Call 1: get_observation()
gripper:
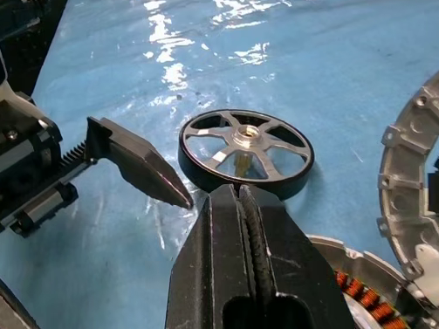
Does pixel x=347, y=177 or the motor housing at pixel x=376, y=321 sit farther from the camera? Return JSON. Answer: {"result": "pixel x=347, y=177"}
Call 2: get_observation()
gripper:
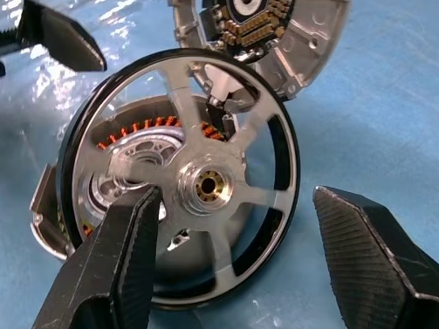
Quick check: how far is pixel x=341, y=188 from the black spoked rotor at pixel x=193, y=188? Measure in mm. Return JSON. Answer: {"result_mm": 74}
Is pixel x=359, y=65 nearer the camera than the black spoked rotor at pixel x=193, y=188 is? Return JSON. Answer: {"result": false}
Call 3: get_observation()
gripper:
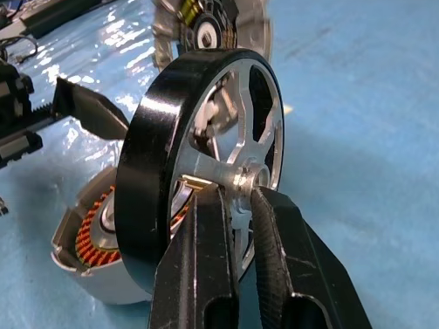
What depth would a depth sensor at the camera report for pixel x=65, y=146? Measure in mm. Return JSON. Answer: {"result_mm": 306}
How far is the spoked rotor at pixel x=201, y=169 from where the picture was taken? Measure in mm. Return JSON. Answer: {"result_mm": 106}
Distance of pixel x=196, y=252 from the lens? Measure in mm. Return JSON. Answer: {"result_mm": 68}
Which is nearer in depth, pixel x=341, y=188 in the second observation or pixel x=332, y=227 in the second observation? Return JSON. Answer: {"result": "pixel x=332, y=227 in the second observation"}
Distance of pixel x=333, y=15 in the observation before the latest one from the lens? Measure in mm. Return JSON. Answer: {"result_mm": 106}
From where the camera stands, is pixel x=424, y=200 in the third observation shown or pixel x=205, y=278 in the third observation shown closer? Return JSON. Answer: {"result": "pixel x=205, y=278 in the third observation shown"}
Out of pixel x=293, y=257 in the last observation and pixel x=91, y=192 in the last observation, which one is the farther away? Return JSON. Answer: {"result": "pixel x=91, y=192 in the last observation"}
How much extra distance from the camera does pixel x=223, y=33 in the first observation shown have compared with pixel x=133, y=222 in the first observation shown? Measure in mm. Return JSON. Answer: {"result_mm": 214}
